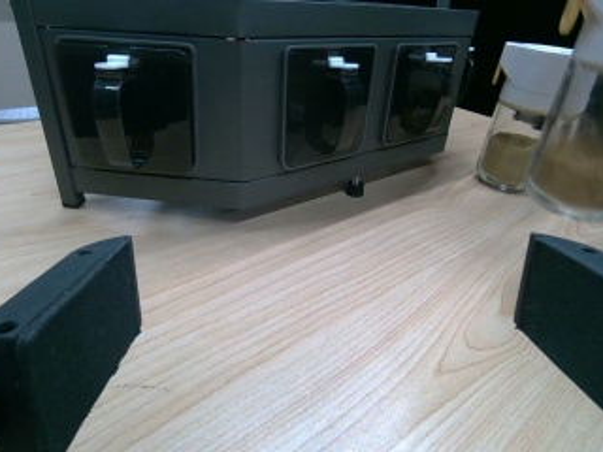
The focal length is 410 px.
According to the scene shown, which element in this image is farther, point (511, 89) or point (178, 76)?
point (511, 89)

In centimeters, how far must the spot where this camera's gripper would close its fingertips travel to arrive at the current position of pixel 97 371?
6.1

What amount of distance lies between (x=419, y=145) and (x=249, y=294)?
0.825ft

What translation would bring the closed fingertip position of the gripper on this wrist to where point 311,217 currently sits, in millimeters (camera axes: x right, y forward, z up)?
(3, 200, 14)

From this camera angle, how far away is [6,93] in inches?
51.21

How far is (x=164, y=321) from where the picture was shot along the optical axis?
0.201 metres

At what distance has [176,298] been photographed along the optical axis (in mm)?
217

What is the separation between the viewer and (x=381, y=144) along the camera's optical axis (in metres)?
0.352

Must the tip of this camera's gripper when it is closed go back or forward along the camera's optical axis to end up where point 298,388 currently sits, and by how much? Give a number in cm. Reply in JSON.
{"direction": "forward", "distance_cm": 6.2}

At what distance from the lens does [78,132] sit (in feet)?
0.823

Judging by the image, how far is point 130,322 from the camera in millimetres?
90

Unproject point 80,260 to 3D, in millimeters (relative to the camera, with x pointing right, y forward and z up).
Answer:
(-44, 80, -7)

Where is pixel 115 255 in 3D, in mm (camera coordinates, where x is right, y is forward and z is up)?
(-39, 84, -6)

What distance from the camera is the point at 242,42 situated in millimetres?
225

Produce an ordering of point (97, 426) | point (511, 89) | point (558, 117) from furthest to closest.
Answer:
point (511, 89) → point (558, 117) → point (97, 426)

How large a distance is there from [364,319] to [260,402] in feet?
0.250

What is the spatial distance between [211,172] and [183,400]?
0.147 m

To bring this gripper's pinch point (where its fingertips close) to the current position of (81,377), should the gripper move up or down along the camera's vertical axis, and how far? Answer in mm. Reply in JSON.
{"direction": "down", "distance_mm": 20}

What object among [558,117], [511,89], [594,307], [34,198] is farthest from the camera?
[511,89]

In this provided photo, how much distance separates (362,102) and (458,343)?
16.5 centimetres

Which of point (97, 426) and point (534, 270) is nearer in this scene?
point (534, 270)

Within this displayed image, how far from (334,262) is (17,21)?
23.7 cm

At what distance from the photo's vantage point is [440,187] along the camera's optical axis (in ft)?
1.289

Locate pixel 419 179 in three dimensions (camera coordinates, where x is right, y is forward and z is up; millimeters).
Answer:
(114, 403, 45)

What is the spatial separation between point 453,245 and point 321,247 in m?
0.098

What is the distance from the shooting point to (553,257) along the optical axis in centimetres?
9.1

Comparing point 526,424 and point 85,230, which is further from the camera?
point 85,230
